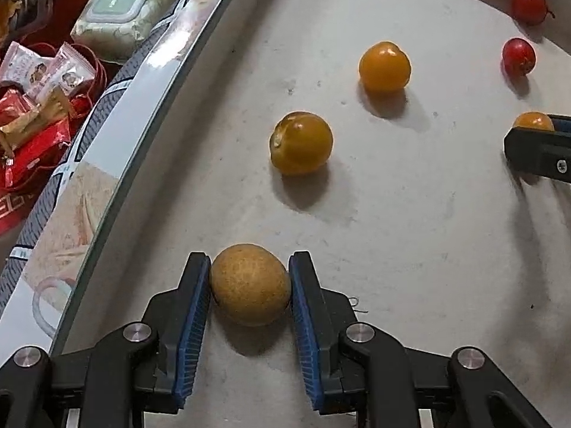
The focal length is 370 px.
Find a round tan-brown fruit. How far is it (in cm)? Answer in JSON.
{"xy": [251, 287], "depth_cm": 10.2}
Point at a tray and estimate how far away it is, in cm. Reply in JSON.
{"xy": [453, 251], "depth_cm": 12.7}
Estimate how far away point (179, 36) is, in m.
0.171
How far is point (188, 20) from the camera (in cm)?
17.4
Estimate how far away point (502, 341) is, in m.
0.114
